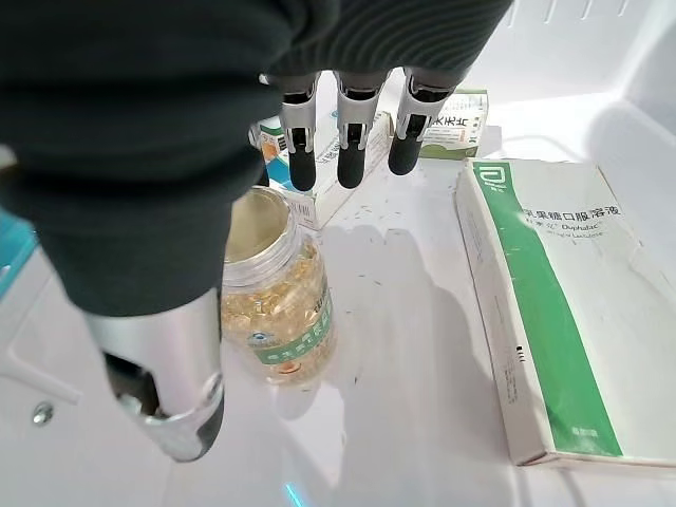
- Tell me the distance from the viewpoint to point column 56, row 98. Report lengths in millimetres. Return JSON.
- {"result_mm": 39}
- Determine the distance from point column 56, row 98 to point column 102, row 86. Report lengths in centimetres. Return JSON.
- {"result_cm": 0.5}
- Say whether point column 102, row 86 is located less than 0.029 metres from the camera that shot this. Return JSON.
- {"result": false}
